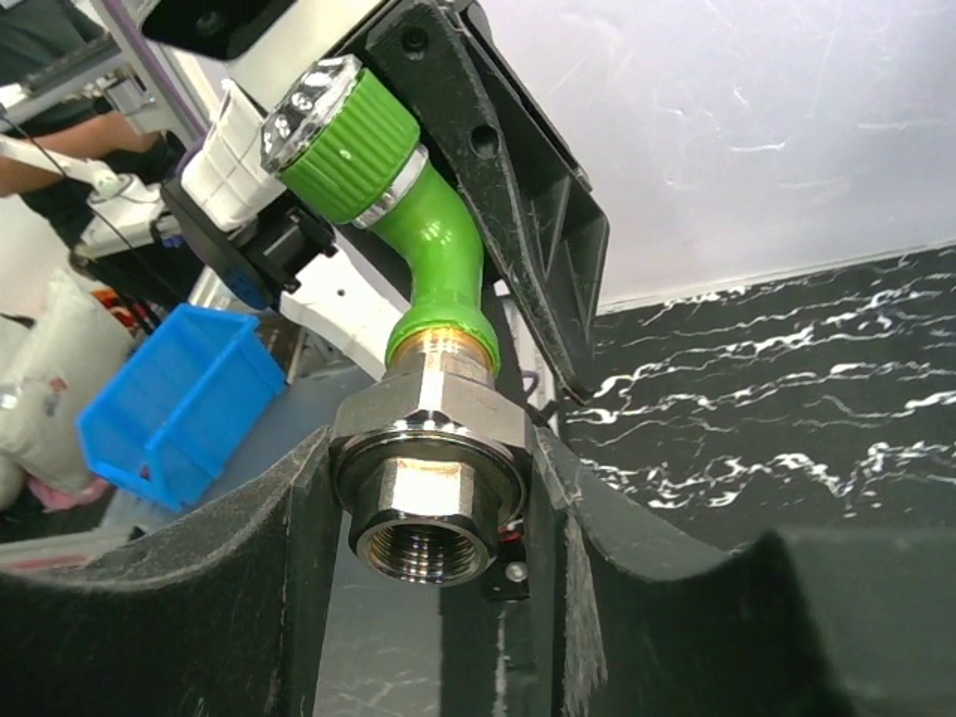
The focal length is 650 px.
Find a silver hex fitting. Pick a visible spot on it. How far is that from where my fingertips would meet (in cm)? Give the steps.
Where the fingertips would meet: at (432, 442), depth ≈ 14.9 cm
Silver hex fitting: at (432, 436), depth ≈ 11.7 cm
Ahead = object depth − fingertip depth = 11.7 − 14.9 = -3.2 cm
Right of the fingertips ≈ 0.2 cm
Down from the fingertips ≈ -0.5 cm
Straight-line distance = √(ahead² + right² + down²) = √((-3.2)² + 0.2² + (-0.5)²) = 3.2 cm
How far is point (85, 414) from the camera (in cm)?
79.1
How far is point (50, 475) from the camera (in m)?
1.870
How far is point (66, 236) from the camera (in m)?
1.451
